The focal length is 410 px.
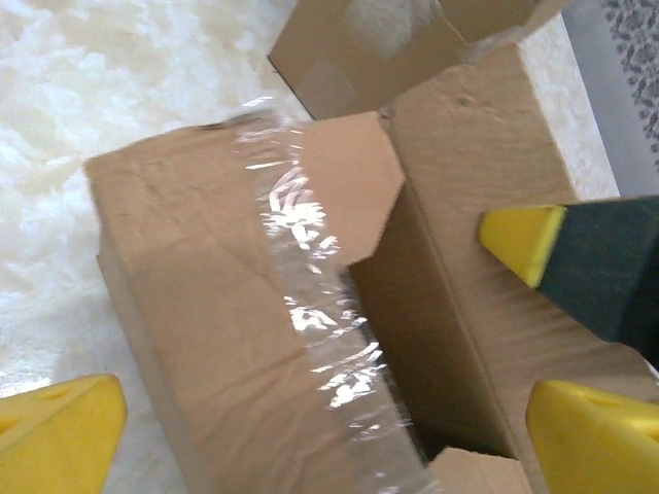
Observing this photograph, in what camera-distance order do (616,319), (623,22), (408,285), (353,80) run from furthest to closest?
(623,22) → (353,80) → (408,285) → (616,319)

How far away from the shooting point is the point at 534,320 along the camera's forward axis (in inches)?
7.33

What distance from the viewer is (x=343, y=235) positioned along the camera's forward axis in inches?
6.99

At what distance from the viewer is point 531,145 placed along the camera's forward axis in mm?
178

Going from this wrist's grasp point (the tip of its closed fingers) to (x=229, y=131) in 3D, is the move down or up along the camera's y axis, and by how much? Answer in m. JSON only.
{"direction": "up", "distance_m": 0.081}

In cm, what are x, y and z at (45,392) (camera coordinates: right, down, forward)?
(-5.6, 2.9, 8.1)

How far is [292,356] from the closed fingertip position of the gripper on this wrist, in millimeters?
57

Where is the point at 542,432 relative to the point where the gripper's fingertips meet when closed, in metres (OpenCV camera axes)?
(0.048, 0.007, -0.004)

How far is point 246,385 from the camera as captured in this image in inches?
5.55

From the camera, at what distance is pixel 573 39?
73.2 centimetres

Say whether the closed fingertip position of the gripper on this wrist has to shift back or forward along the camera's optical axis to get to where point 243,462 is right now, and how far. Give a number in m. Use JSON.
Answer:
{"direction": "forward", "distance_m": 0.041}

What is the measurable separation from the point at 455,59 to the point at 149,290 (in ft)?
0.78

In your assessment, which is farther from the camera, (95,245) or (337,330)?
(95,245)

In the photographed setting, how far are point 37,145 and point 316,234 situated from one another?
0.759 feet

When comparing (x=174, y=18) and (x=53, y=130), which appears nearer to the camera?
(x=53, y=130)

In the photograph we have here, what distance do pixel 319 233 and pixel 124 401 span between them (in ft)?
0.32

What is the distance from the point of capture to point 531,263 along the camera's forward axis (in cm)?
16.5

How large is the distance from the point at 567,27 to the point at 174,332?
35.31 inches

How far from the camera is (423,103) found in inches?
7.66

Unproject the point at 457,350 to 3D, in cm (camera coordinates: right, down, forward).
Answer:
(7.1, 5.3, 21.4)

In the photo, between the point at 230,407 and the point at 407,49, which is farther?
the point at 407,49

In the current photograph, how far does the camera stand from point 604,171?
2.105 ft

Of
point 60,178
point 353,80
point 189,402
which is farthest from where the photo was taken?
point 353,80

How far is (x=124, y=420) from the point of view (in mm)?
97

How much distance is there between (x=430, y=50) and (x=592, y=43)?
2.091 ft

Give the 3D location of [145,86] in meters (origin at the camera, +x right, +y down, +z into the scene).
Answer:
(-0.141, -0.130, 0.319)
